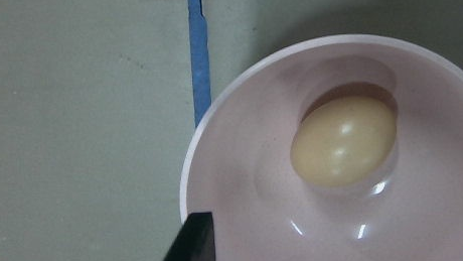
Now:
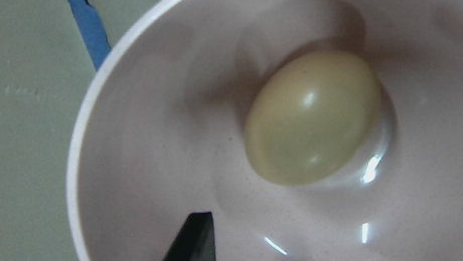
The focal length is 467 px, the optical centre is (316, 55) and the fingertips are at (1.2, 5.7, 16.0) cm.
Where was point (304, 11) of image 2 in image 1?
[359, 65]
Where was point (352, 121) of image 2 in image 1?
[372, 152]
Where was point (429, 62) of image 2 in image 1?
[434, 124]
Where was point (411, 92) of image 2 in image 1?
[415, 141]
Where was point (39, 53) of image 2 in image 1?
[154, 39]
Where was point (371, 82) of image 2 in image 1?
[393, 128]
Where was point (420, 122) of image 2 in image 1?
[415, 164]
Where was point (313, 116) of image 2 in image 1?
[348, 142]
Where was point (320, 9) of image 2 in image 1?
[368, 66]
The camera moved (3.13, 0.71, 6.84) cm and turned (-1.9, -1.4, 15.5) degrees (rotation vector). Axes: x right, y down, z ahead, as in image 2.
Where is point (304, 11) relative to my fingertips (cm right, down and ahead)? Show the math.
In image 1: (359, 65)
Lens distortion: small
Corrected for the turn = (359, 65) rotated by (1.9, 1.4, -15.5) degrees = (369, 36)
Parallax in x = 369 - 304 = 65 px
Pixels from centre = 369 - 316 = 53 px
Depth = (focal length * move right - pixels from centre * move ahead) / parallax = (467 * 3.13 - 53 * 6.84) / 65 = (1461.71 - 362.52) / 65 = 1099.19 / 65 = 16.9 cm
Right of the camera = (x - centre x) * depth / focal length = (304 - 316) * 16.9 / 467 = -0.4 cm
Down from the camera = (y - centre y) * depth / focal length = (11 - 55) * 16.9 / 467 = -1.6 cm
Offset = (right, down, depth) - fingertips = (-0.4, -1.6, 16.9) - (1.2, 5.7, 16.0) = (-1.6, -7.3, 0.9) cm
Between the fingers? no
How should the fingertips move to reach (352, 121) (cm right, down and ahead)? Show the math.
In image 1: (372, 152)
Lens distortion: small
Corrected for the turn = (372, 152) rotated by (1.9, 1.4, -15.5) degrees = (405, 117)
Parallax in x = 405 - 352 = 53 px
Pixels from centre = 405 - 316 = 89 px
Depth = (focal length * move right - pixels from centre * move ahead) / parallax = (467 * 3.13 - 89 * 6.84) / 53 = (1461.71 - 608.76) / 53 = 852.95 / 53 = 16.1 cm
Right of the camera = (x - centre x) * depth / focal length = (352 - 316) * 16.1 / 467 = 1.2 cm
Down from the camera = (y - centre y) * depth / focal length = (121 - 55) * 16.1 / 467 = 2.3 cm
Offset = (right, down, depth) - fingertips = (1.2, 2.3, 16.1) - (1.2, 5.7, 16.0) = (0.0, -3.4, 0.1) cm
Between the fingers? no
